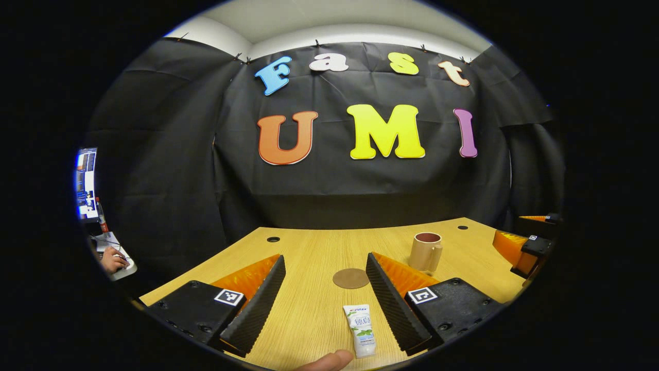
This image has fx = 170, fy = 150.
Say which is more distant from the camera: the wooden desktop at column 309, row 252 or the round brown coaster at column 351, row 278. the wooden desktop
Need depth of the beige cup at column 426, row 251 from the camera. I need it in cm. about 30.3 cm
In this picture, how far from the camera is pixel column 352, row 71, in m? about 0.648 m
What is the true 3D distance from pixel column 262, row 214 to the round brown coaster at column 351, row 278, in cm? about 51.1 cm
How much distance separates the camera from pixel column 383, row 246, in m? about 0.491 m
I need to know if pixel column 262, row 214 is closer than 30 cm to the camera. no
